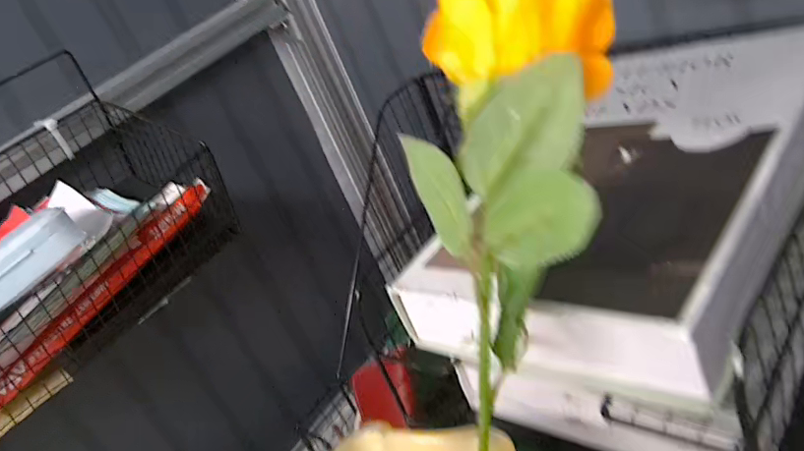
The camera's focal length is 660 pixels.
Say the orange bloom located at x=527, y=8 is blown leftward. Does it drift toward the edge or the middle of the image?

the middle

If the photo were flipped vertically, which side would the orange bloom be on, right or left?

right

